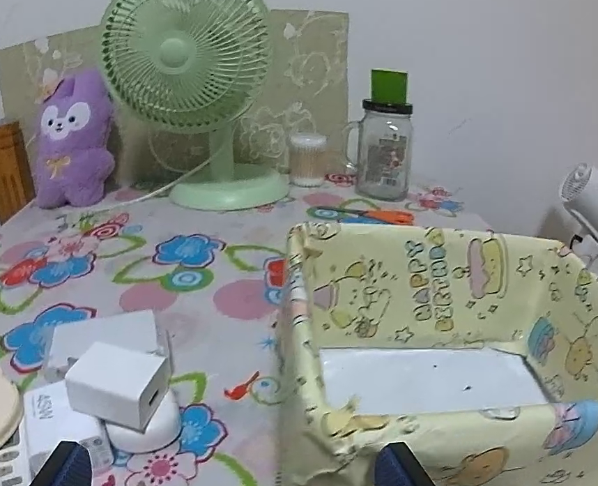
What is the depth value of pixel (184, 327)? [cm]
32.4 centimetres
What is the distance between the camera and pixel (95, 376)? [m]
0.198 metres
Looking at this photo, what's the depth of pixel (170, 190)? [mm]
651 millimetres
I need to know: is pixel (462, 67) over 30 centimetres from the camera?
Yes
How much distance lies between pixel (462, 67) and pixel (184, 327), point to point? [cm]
66.5 centimetres
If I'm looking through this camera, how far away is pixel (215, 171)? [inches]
23.9 inches
